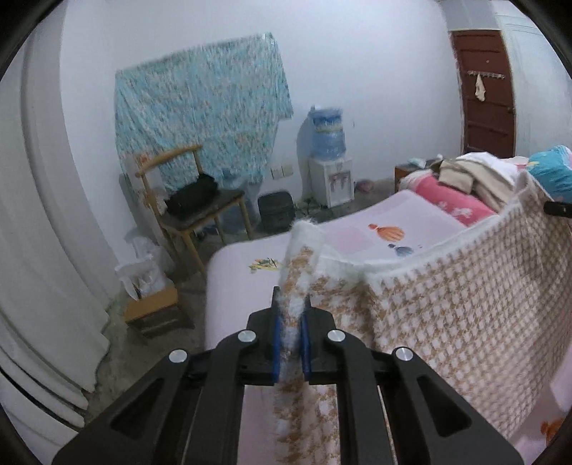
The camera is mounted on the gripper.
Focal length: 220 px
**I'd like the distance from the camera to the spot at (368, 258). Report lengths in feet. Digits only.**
1.4

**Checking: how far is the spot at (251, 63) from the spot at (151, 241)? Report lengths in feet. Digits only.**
4.8

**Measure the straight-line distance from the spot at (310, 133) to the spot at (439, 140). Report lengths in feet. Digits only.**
5.3

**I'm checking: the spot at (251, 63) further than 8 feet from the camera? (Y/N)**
N

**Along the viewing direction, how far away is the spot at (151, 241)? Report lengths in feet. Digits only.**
4.4

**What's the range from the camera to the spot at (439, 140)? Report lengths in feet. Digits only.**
6.1

